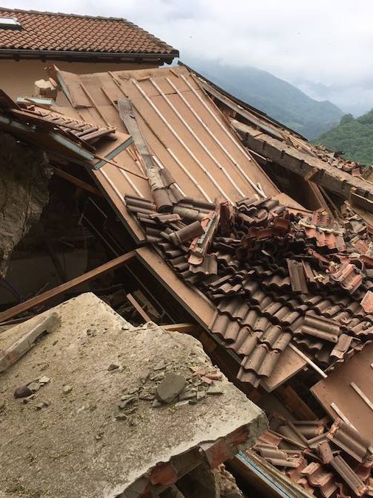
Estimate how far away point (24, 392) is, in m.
3.58
